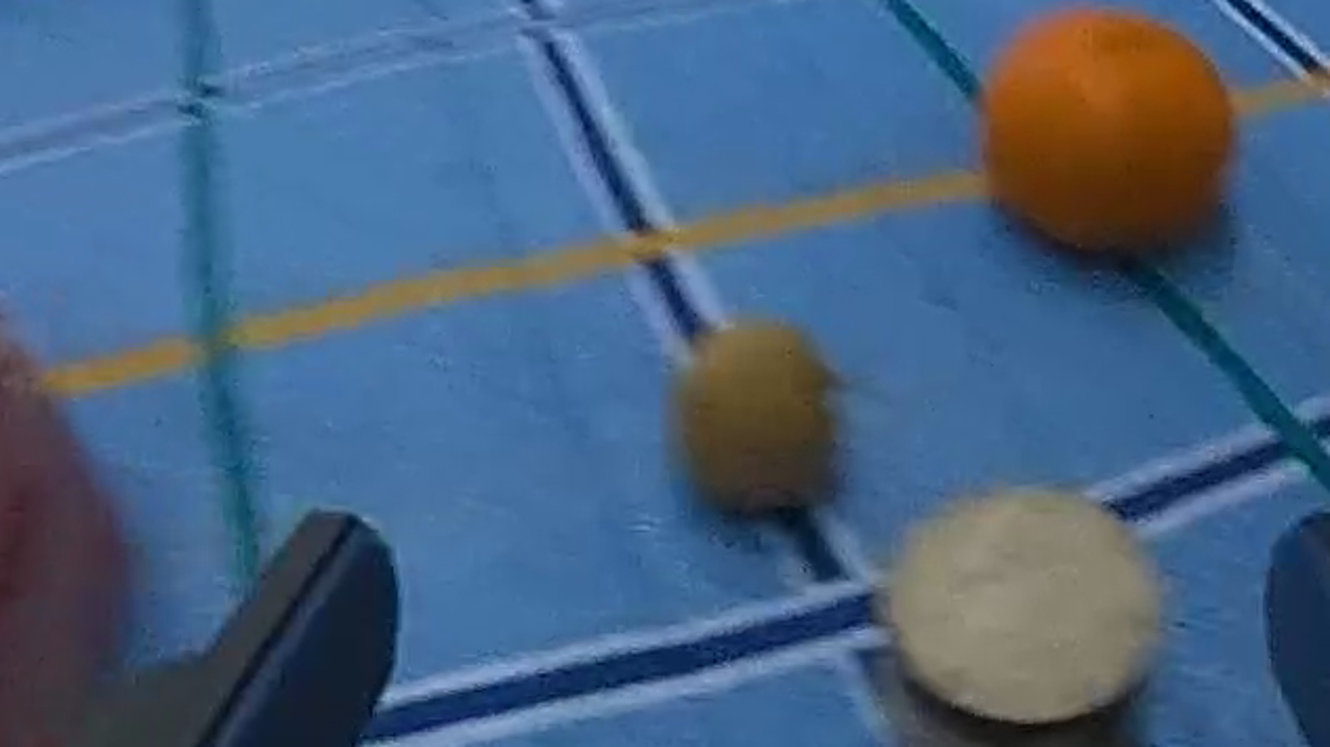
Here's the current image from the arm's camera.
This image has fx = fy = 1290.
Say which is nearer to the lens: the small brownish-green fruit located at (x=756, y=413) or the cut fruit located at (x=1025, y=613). The cut fruit
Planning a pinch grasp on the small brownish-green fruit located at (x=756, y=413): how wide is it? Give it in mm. 24 mm
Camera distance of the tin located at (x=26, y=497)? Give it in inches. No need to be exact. 6 in
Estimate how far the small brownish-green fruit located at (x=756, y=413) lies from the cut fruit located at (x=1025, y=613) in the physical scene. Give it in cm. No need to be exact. 5 cm
